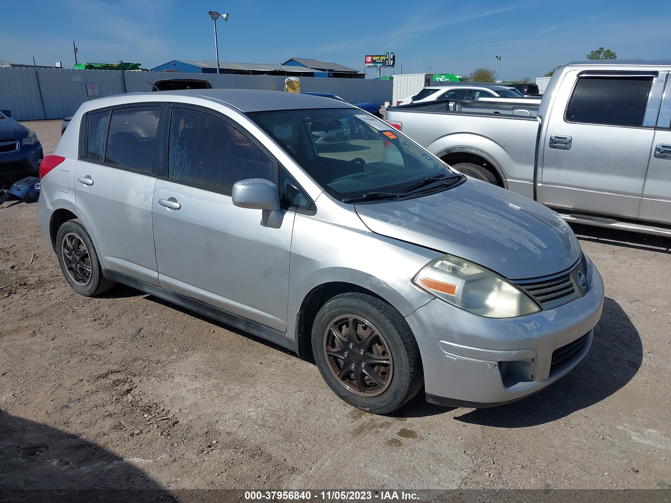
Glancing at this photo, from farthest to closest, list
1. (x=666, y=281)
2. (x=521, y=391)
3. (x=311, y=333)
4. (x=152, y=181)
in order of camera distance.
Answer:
(x=666, y=281)
(x=152, y=181)
(x=311, y=333)
(x=521, y=391)

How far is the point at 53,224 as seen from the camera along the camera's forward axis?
4.78 metres

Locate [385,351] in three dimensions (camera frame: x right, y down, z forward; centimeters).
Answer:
(28, 55, 287)

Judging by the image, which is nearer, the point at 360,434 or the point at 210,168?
the point at 360,434

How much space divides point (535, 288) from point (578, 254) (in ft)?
2.25

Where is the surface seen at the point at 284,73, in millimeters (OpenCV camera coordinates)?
(-5738, -19888, 57938)

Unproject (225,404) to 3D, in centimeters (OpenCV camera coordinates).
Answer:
(-67, 94, 319)

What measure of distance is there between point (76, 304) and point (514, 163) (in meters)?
5.00

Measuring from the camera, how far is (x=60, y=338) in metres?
4.07

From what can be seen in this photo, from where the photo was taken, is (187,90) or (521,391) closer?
(521,391)

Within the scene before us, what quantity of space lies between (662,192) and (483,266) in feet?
12.5

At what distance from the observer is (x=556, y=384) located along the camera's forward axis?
3.36 m

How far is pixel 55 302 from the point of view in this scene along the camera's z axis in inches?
186

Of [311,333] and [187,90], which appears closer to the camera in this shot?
[311,333]

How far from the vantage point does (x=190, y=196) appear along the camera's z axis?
3562 millimetres

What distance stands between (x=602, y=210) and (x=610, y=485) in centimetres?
401

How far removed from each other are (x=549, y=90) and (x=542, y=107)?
23 cm

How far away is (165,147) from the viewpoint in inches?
149

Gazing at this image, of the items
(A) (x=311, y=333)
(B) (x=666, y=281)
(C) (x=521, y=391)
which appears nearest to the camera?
(C) (x=521, y=391)

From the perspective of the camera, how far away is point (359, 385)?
9.93ft

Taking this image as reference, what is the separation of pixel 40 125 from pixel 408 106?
22.9 m

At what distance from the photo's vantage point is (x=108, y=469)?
2648mm

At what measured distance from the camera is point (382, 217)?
293 cm
